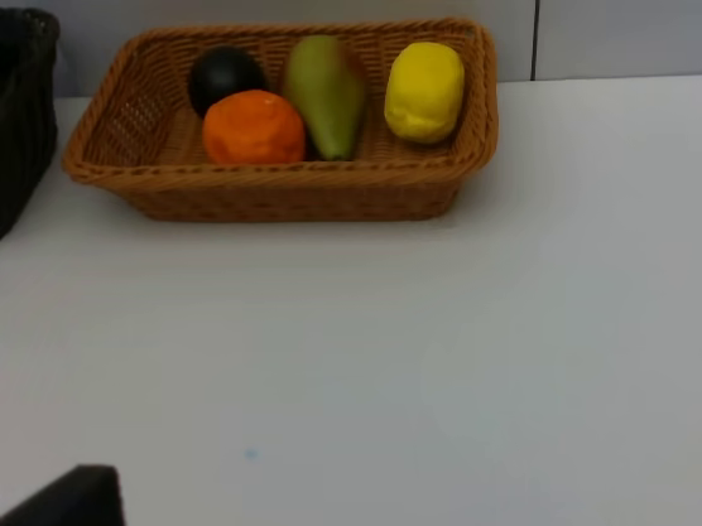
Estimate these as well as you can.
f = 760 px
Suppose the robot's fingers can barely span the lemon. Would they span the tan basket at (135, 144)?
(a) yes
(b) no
b
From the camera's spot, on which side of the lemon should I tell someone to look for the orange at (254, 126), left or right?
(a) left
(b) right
a
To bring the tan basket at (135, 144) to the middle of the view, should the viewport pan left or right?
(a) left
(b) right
a
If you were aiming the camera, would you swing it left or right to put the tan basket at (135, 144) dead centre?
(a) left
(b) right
a
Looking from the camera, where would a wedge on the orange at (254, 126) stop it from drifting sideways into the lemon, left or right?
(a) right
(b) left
a
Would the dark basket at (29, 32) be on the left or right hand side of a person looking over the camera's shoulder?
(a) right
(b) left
b
